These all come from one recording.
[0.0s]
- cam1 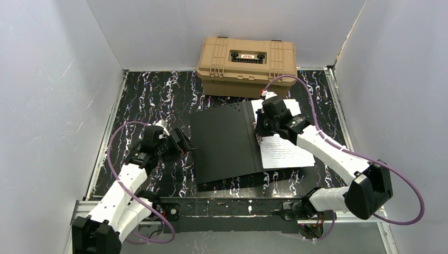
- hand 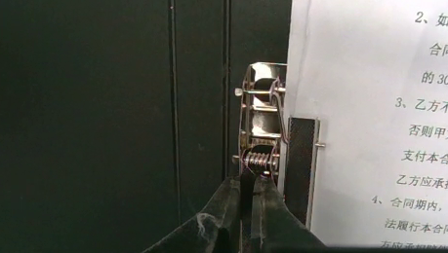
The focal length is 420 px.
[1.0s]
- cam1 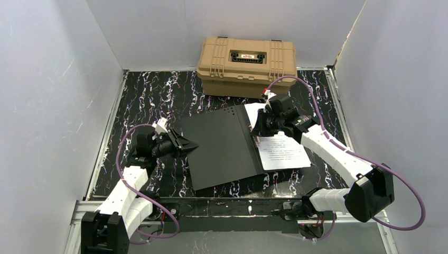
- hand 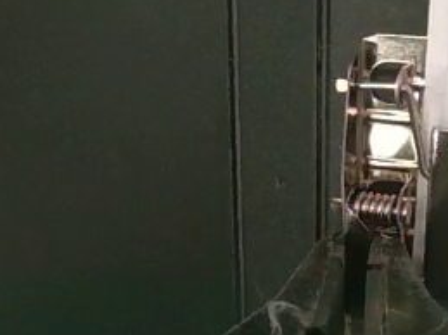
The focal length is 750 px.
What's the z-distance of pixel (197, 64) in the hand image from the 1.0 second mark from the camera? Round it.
~19 centimetres.
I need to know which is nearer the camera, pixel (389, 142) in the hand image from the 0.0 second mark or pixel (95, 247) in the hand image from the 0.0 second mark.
Pixel (389, 142) in the hand image from the 0.0 second mark.
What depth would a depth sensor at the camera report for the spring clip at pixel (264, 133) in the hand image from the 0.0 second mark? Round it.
~14 centimetres.
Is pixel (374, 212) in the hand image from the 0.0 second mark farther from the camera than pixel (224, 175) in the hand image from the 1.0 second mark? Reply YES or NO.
NO.
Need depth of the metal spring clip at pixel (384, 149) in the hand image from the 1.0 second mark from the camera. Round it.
~15 centimetres.
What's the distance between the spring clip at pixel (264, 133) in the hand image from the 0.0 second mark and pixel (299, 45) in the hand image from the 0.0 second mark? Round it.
~3 centimetres.
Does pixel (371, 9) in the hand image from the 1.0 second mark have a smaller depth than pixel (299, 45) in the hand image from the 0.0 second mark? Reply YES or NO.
NO.
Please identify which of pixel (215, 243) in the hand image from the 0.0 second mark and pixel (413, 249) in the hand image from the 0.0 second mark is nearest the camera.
Pixel (413, 249) in the hand image from the 0.0 second mark.
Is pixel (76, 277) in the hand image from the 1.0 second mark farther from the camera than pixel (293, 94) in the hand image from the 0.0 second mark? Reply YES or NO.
YES.
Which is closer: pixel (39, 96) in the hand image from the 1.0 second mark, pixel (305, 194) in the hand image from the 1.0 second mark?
Pixel (305, 194) in the hand image from the 1.0 second mark.
